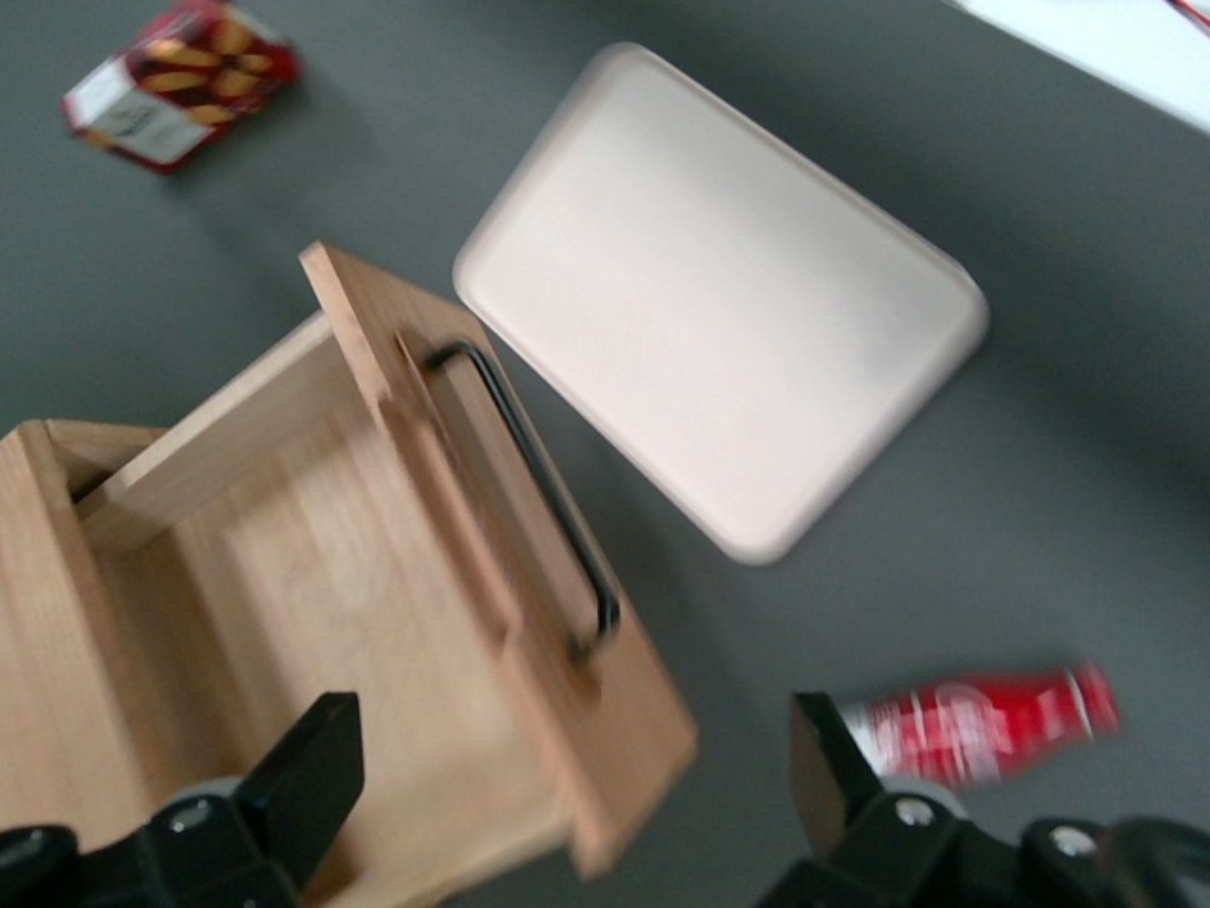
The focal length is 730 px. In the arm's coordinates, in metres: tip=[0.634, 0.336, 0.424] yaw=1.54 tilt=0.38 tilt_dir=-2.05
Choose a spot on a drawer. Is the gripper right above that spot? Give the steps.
Drawer: at (341, 606)
Spot straight below the gripper: (794, 537)
Offset right in the image ≈ -0.239 m
Offset up in the image ≈ -0.024 m
Image right, in the arm's axes = (cos(yaw), sin(yaw)) = (cos(1.54), sin(1.54)) = (0.031, 1.000)
Image up, in the arm's axes = (-sin(yaw), cos(yaw)) = (-1.000, 0.031)
Move = offset right × image right + offset up × image up = -0.239 × (0.031, 1.000) + (-0.024) × (-1.000, 0.031) = (0.017, -0.240) m
Goal = tip + move = (0.634, 0.336) + (0.017, -0.240) = (0.651, 0.096) m
Length of the move = √(0.017² + (-0.240)²) = 0.241 m
Lined up (within 0.02 m)? 0.241 ≥ 0.02, so no
